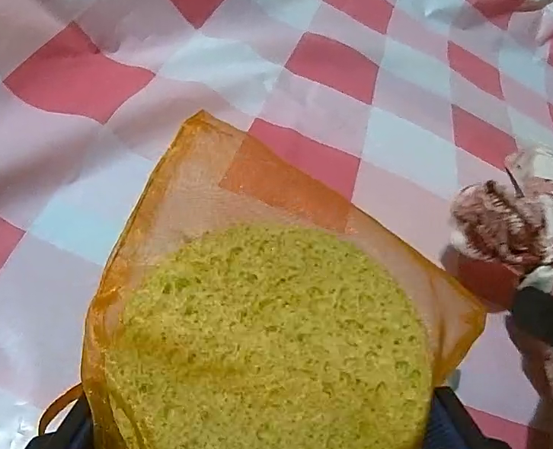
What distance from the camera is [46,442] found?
0.266 ft

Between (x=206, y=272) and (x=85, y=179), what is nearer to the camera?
(x=206, y=272)

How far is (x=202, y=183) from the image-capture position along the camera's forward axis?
0.416 ft

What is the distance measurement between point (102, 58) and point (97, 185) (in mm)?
83

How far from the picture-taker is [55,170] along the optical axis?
171mm

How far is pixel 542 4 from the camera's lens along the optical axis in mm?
392

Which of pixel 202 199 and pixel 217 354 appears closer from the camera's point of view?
pixel 217 354

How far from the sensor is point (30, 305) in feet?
0.456

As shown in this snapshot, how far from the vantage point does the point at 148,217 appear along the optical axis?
12.4cm

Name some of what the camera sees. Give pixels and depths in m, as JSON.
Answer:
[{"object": "red-and-white checked plastic cloth", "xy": [125, 76], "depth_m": 0.215}]

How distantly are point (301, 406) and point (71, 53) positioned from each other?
19.7cm

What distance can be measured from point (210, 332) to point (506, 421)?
132 millimetres

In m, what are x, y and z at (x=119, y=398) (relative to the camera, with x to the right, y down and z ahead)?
(-0.035, 0.038, 0.094)

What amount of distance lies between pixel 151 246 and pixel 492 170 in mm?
228

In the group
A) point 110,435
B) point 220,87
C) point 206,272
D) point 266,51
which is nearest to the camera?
point 110,435

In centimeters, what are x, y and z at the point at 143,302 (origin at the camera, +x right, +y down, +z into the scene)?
(-3.2, 1.8, 10.8)

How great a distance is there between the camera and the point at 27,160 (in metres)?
0.167

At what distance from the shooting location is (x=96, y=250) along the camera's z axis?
159mm
